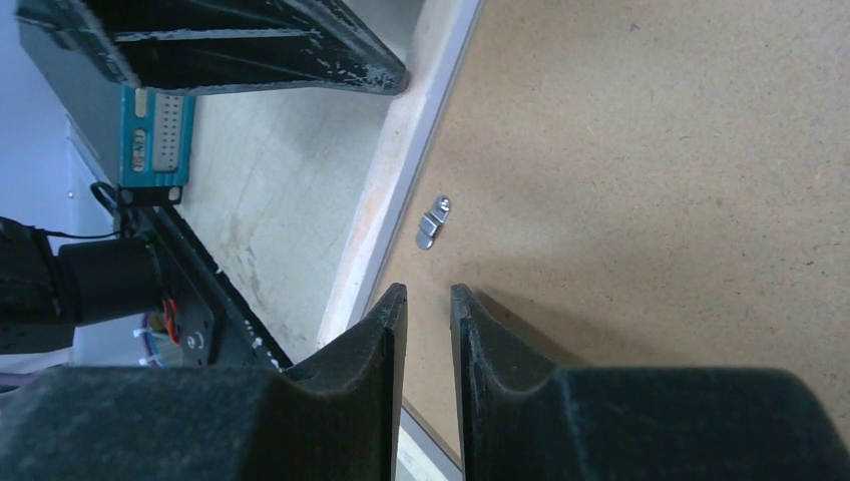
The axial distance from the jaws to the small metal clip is 3 cm.
